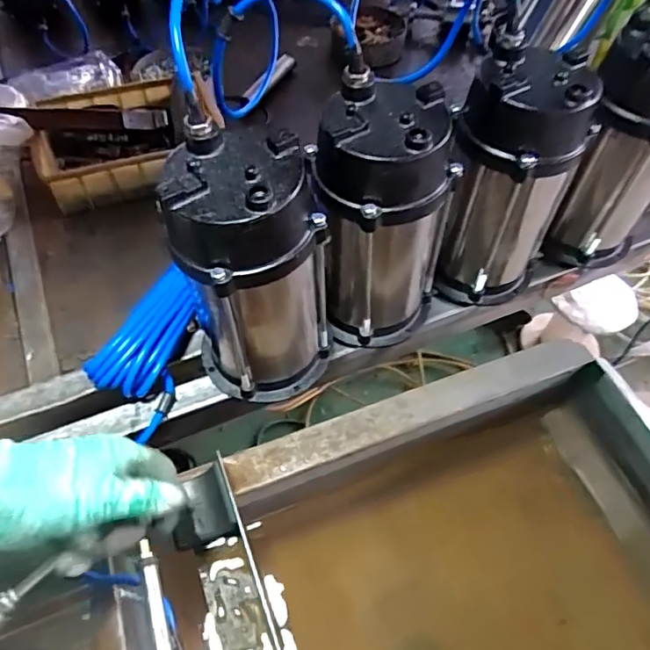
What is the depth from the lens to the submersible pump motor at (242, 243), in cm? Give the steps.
Edges: (210, 122), (284, 400)
Real size parallel to the image plane ≈ 26.6 cm
Apparent size = √((284 − 210)² + (400 − 122)²) = 288 px
Focal length ≈ 550 px
Distance = focal length × real size ÷ apparent size = 550 × 26.6 ÷ 288 = 50.8 cm
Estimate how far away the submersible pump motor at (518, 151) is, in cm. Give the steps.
Edges: (558, 53), (447, 300)
Real size parallel to the image plane ≈ 28.7 cm
Apparent size = √((558 − 447)² + (300 − 53)²) = 271 px
Distance = focal length × real size ÷ apparent size = 550 × 28.7 ÷ 271 = 58.2 cm
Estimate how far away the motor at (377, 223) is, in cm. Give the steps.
Edges: (402, 84), (353, 347)
Real size parallel to the image plane ≈ 26.8 cm
Apparent size = √((402 − 353)² + (347 − 84)²) = 268 px
Distance = focal length × real size ÷ apparent size = 550 × 26.8 ÷ 268 = 55.0 cm
